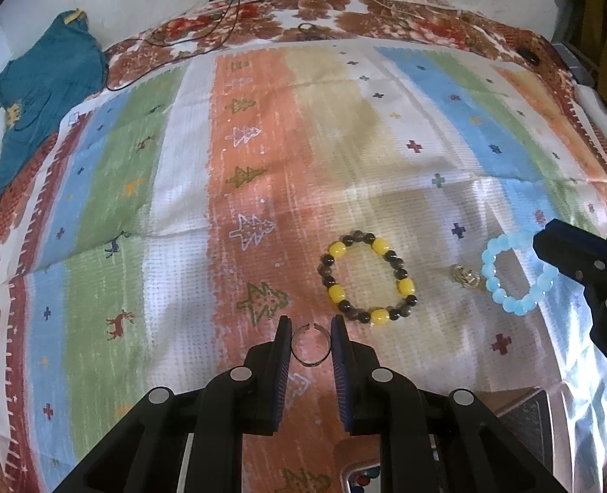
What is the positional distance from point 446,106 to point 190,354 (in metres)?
0.442

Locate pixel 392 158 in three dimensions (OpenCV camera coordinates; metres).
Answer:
(0.094, -0.095, 0.264)

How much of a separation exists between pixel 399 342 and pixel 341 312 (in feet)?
0.168

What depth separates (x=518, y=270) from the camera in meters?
0.197

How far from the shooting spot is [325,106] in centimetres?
31.3

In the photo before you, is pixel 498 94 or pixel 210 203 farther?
pixel 498 94

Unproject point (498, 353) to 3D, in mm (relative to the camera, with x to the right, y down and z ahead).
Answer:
(167, 89, 171)

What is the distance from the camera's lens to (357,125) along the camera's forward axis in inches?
11.49

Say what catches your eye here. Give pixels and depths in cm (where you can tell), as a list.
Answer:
- teal garment [49,90]
- striped cloth [261,167]: 26.7 cm
- thin silver ring [310,345]

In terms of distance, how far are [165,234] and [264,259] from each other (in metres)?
0.101

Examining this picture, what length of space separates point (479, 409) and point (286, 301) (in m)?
0.164

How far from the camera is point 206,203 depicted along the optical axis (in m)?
0.247

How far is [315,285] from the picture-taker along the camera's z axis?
0.211 m

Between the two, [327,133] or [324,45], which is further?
[324,45]

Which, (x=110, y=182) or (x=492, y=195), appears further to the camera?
(x=110, y=182)

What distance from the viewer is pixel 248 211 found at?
243mm

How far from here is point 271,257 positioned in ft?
0.732

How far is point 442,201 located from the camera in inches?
9.38
